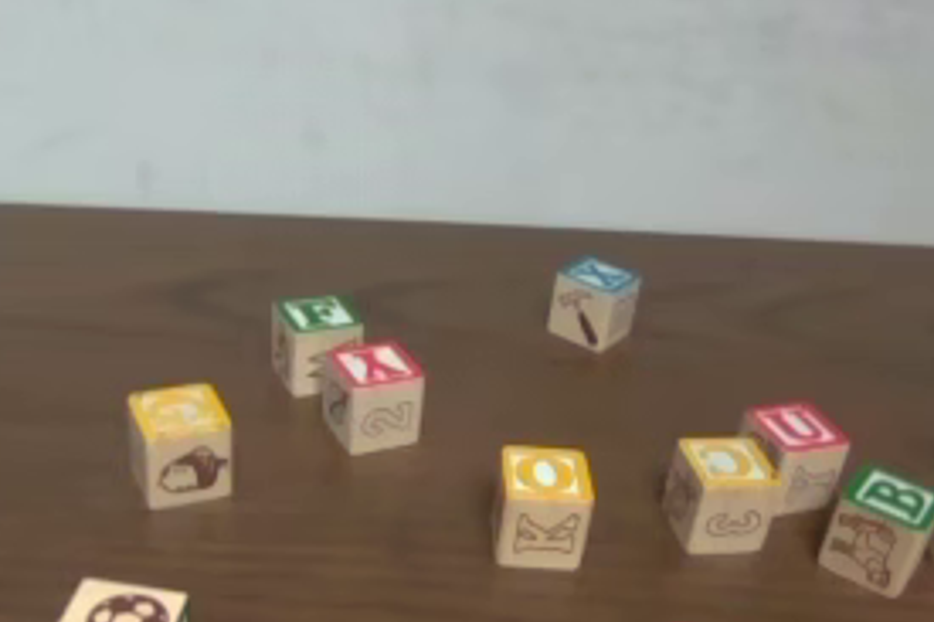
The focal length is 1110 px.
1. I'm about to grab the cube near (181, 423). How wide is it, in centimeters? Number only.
3.4
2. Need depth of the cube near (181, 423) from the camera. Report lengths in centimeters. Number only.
37.4
